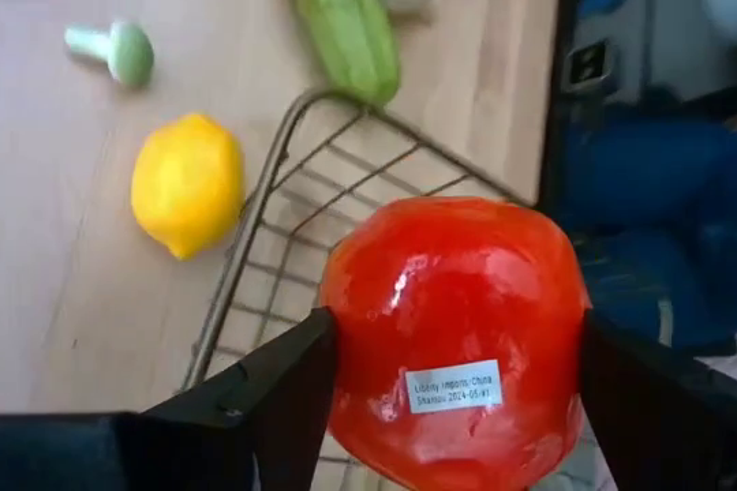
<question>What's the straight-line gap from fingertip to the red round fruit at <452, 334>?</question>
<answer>11 mm.</answer>
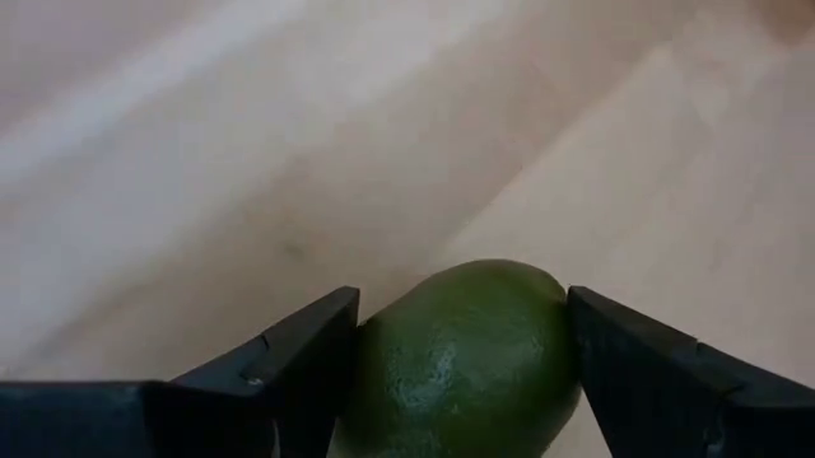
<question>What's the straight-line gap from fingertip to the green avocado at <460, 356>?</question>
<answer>24 mm.</answer>
